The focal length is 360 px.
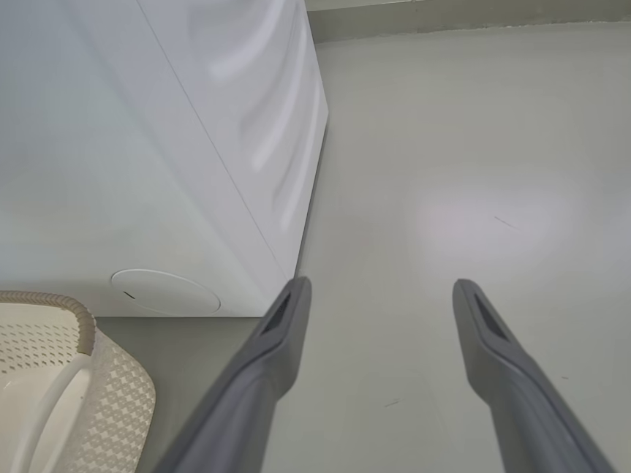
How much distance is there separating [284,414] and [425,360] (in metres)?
0.151

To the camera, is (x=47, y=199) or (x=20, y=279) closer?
(x=47, y=199)

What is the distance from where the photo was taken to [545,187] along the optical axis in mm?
446

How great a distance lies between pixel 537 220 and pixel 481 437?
0.269 metres

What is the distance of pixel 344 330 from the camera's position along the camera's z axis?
0.401m

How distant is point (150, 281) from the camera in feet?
1.236

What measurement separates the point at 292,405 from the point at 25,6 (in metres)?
0.355

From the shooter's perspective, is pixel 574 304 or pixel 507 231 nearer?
pixel 574 304

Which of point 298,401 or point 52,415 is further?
point 298,401

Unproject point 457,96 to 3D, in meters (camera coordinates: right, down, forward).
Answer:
(0.258, -0.257, 0.617)

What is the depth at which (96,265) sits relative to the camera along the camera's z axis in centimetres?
36.4

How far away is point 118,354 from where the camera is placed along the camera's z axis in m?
0.359

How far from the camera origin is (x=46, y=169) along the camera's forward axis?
259 mm

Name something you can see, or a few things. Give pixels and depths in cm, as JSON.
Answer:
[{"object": "wall skirting", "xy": [560, 4], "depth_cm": 67.6}]

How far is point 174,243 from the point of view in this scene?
31.4 cm

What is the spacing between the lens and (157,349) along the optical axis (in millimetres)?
448

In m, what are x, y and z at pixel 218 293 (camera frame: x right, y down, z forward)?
(-0.096, 0.058, 0.383)

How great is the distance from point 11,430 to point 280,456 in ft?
1.066
